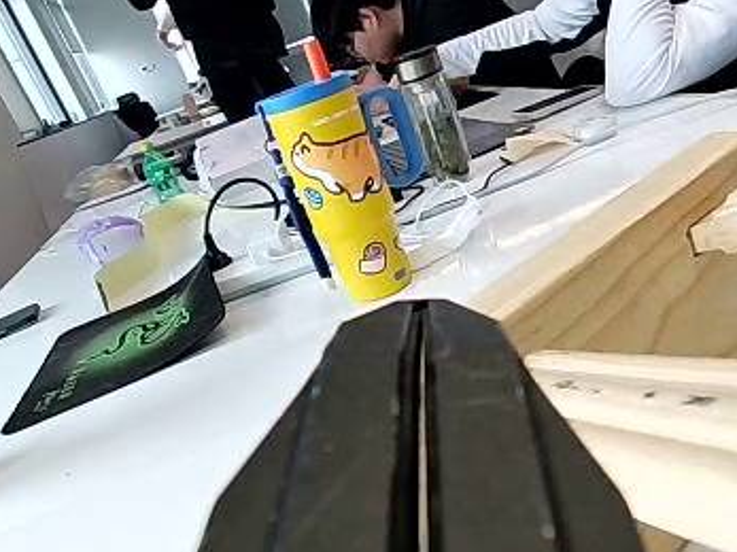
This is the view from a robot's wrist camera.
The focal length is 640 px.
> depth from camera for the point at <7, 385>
The depth is 30.7 inches.
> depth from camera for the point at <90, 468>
The depth is 20.5 inches.
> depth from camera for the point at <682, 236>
The depth is 9.7 inches.
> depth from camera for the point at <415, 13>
The depth is 63.4 inches.
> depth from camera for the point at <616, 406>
The depth is 5.2 inches.
